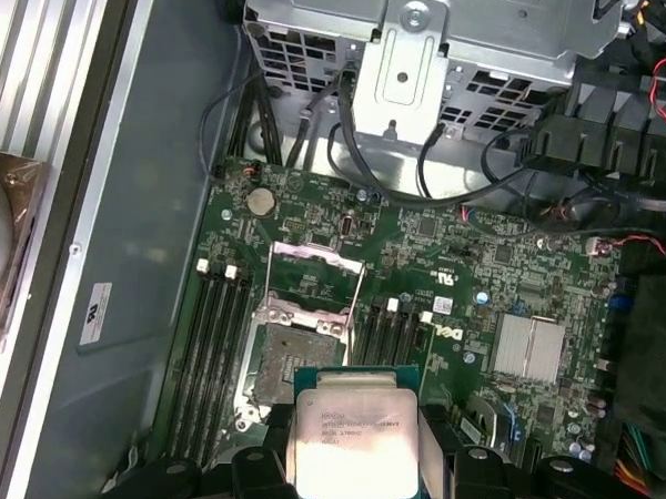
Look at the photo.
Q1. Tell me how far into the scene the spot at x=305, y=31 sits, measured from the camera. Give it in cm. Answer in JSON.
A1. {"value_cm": 25}

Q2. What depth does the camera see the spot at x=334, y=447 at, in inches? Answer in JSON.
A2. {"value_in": 6}

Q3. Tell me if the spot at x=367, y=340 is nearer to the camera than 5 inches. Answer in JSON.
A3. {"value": false}

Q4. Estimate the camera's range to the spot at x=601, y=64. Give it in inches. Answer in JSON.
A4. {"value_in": 10}

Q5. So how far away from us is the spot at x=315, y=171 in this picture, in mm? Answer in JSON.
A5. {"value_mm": 341}

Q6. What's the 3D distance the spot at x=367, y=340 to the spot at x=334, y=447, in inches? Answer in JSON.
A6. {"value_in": 7}

